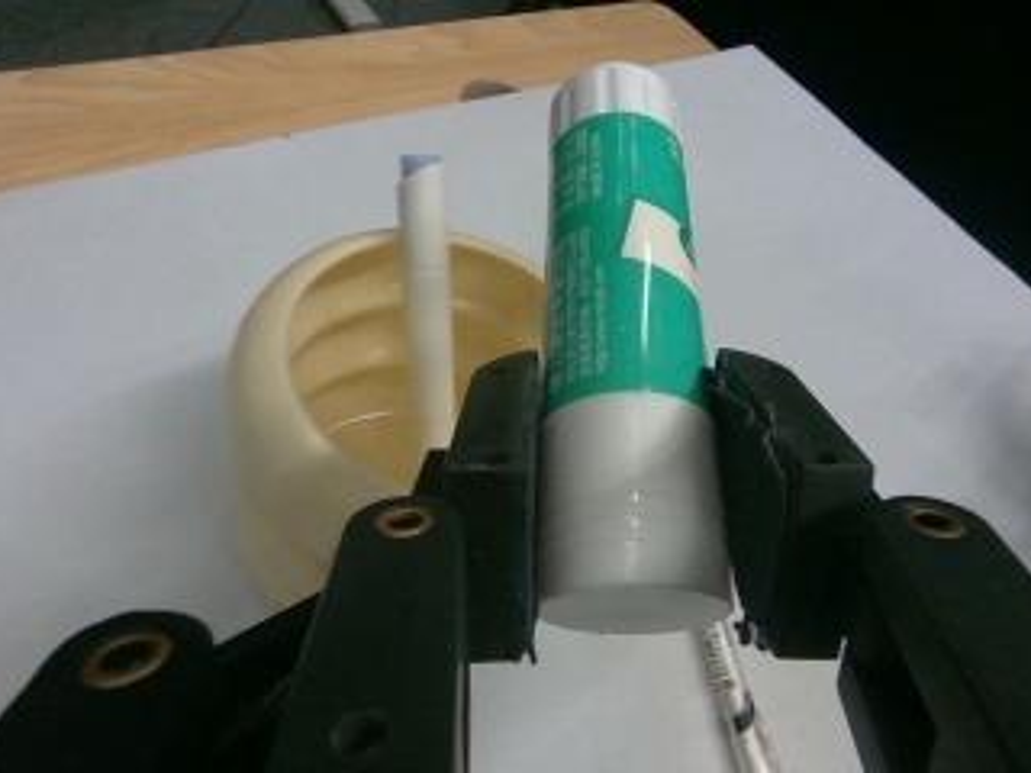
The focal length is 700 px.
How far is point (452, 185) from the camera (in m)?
0.35
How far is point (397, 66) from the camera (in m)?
0.43
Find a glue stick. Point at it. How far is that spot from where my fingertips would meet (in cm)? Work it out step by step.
Where the fingertips would meet: at (620, 434), depth ≈ 11.4 cm
Glue stick: at (629, 504), depth ≈ 8.5 cm
Ahead = object depth - fingertip depth = 8.5 - 11.4 = -2.9 cm
Right of the fingertips ≈ -0.1 cm
Down from the fingertips ≈ 0.7 cm
Straight-line distance = √(ahead² + right² + down²) = √((-2.9)² + (-0.1)² + 0.7²) = 3.0 cm
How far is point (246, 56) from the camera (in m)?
0.39
